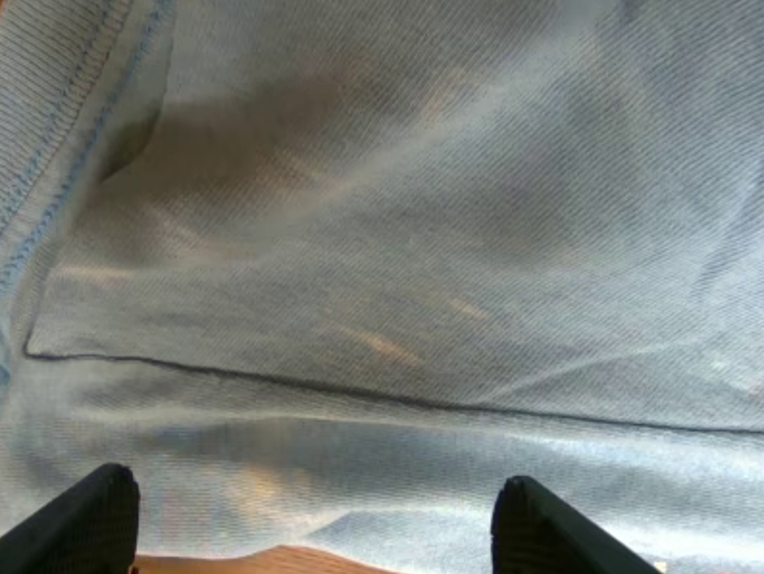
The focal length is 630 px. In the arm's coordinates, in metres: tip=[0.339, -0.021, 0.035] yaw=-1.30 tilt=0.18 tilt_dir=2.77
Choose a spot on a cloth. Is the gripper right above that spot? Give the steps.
Cloth: at (414, 214)
Spot straight below the gripper: (338, 324)
Offset right in the image ≈ 0.012 m
Offset up in the image ≈ 0.026 m
Image right, in the arm's axes = (cos(yaw), sin(yaw)) = (cos(-1.30), sin(-1.30)) = (0.267, -0.964)
Image up, in the arm's axes = (-sin(yaw), cos(yaw)) = (0.964, 0.267)
Move = offset right * image right + offset up * image up = 0.012 * (0.267, -0.964) + 0.026 * (0.964, 0.267) = (0.028, -0.005) m
Goal = tip + move = (0.339, -0.021) + (0.028, -0.005) = (0.367, -0.026) m
Distance to move = sqrt(0.028^2 + (-0.005)^2) = 0.028 m
Lined up (within 0.02 m)? 0.028 >= 0.02, so no
